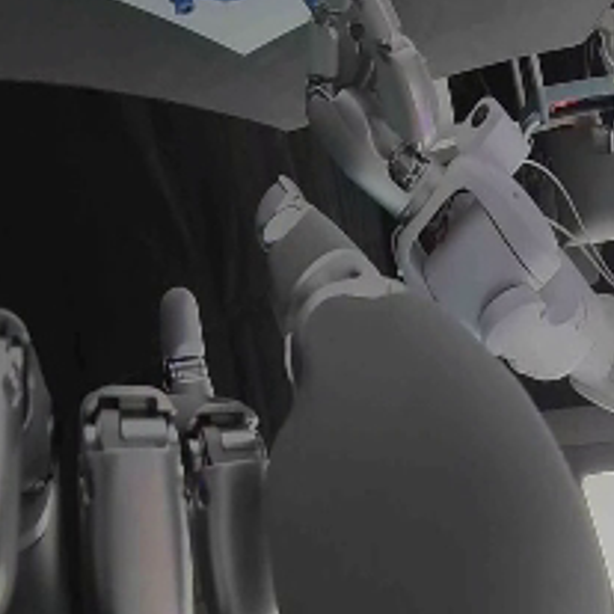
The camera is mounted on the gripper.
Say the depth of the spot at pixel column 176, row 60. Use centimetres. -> ~40.6 cm.
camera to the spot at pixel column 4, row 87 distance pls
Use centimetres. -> ~29.8 cm.
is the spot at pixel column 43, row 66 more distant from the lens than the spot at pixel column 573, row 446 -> No.
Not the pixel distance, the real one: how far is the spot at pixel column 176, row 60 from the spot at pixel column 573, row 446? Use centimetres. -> ~281.3 cm.
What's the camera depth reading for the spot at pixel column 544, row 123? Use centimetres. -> ~123.6 cm.
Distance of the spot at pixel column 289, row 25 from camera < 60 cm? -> Yes.
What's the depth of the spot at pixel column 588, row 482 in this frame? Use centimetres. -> ~195.6 cm.
